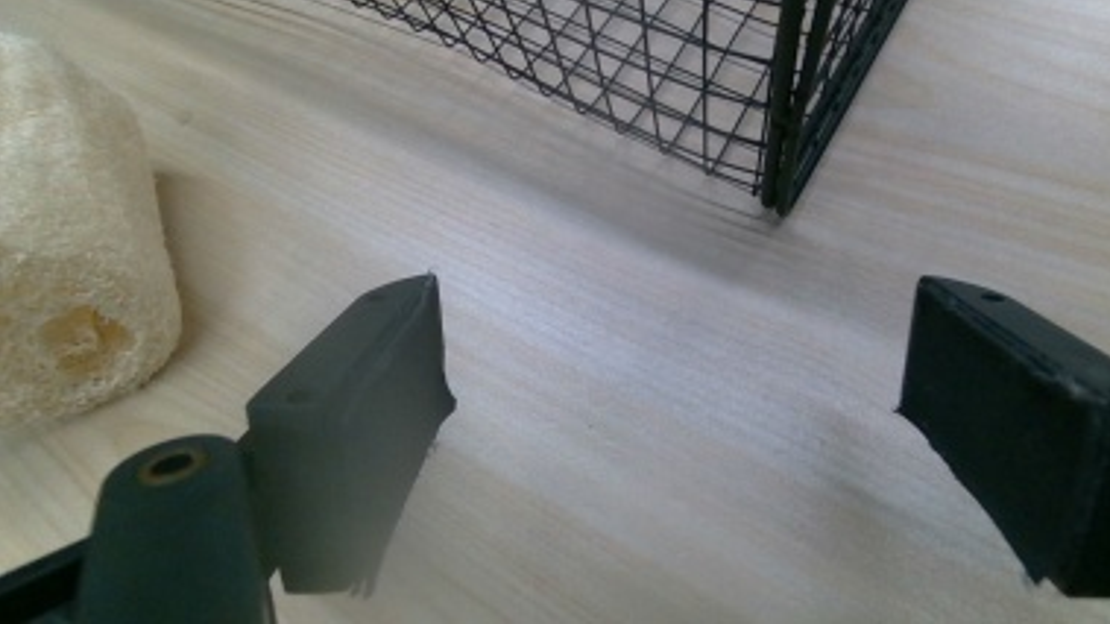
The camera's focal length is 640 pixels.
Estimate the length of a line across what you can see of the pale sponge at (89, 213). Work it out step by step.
Physical size ≈ 8.2 cm
Edge pixels: (89, 77), (89, 405)
Apparent size = 405 - 77 = 328 px
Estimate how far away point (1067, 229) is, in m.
0.144
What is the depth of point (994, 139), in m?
0.157
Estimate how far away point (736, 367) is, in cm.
14.1
